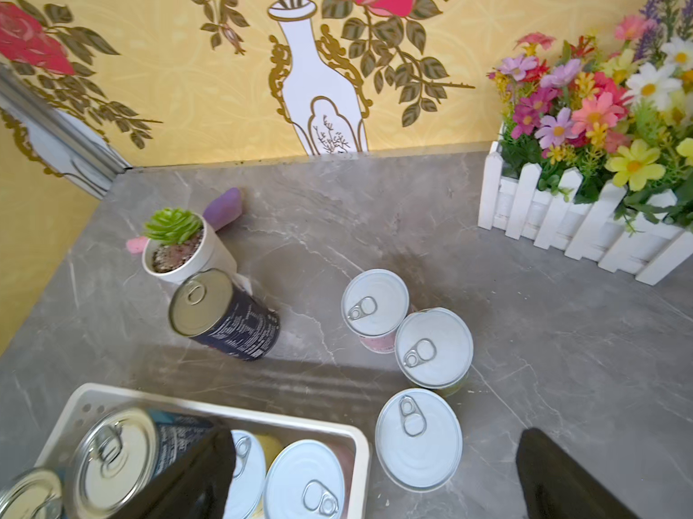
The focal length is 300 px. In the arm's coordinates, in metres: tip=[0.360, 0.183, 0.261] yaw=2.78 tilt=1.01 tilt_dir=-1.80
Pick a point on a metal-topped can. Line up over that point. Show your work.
Metal-topped can: at (419, 433)
Going straight down, the gripper lands at: (419, 457)
Offset right in the image ≈ 0.002 m
Offset up in the image ≈ 0.018 m
Image right, in the arm's axes = (cos(yaw), sin(yaw)) = (cos(2.78), sin(2.78)) = (-0.935, 0.354)
Image up, in the arm's axes = (-sin(yaw), cos(yaw)) = (-0.354, -0.935)
Move = offset right * image right + offset up * image up = 0.002 * (-0.935, 0.354) + 0.018 * (-0.354, -0.935) = (-0.008, -0.016) m
Target = tip + move = (0.360, 0.183) + (-0.008, -0.016) = (0.352, 0.167) m
Length of the move = sqrt((-0.008)^2 + (-0.016)^2) = 0.018 m
Lined up before moving (within 0.02 m)? 0.018 < 0.02, so yes
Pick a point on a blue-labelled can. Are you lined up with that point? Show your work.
Blue-labelled can: at (215, 313)
Going straight down, the gripper lands at: (419, 457)
Offset right in the image ≈ -0.197 m
Offset up in the image ≈ 0.120 m
Image right, in the arm's axes = (cos(yaw), sin(yaw)) = (cos(2.78), sin(2.78)) = (-0.935, 0.354)
Image up, in the arm's axes = (-sin(yaw), cos(yaw)) = (-0.354, -0.935)
Move = offset right * image right + offset up * image up = -0.197 * (-0.935, 0.354) + 0.120 * (-0.354, -0.935) = (0.142, -0.182) m
Target = tip + move = (0.360, 0.183) + (0.142, -0.182) = (0.502, 0.001) m
Length of the move = sqrt(0.142^2 + (-0.182)^2) = 0.231 m
Lined up (within 0.02 m)? 0.231 >= 0.02, so no
